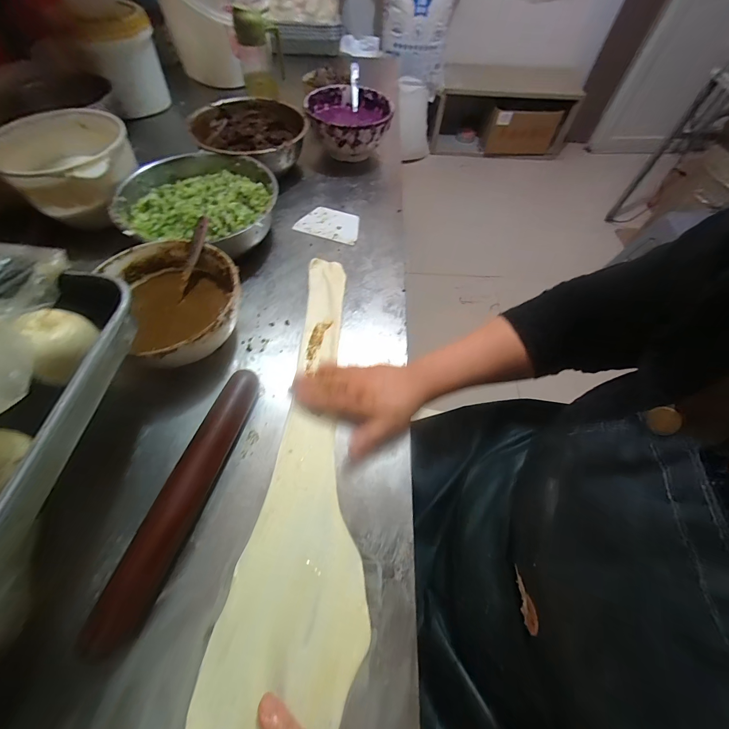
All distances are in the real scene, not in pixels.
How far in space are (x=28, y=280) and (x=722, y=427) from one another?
49.7cm

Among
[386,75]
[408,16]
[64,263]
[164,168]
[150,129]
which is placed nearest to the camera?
[64,263]

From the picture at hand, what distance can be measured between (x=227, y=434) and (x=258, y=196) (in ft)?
1.30

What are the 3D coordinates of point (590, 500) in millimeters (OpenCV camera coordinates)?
(140, 84, 197)

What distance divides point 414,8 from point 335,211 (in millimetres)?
1988

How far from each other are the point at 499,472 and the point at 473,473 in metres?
0.04

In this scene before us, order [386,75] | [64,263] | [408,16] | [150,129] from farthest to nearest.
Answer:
[408,16], [386,75], [150,129], [64,263]

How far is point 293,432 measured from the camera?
0.37 meters

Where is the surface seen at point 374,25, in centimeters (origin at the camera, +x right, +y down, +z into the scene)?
(6.6, -214.2, 200.2)

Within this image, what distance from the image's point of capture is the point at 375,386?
358 mm

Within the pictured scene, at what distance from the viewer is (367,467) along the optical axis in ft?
1.19

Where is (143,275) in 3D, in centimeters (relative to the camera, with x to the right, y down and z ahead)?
(-29.6, -11.9, 42.4)

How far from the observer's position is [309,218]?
22.86 inches

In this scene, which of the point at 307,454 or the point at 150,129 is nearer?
the point at 307,454

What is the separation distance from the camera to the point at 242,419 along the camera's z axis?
38.6cm

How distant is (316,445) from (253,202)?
16.70 inches

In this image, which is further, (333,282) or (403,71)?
(403,71)

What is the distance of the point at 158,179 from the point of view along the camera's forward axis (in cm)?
55.1

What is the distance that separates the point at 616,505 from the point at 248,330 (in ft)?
1.41

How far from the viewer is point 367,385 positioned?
36.0 cm

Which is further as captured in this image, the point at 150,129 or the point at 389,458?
the point at 150,129

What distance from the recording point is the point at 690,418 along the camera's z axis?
0.531ft

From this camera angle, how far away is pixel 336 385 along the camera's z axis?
0.37 metres
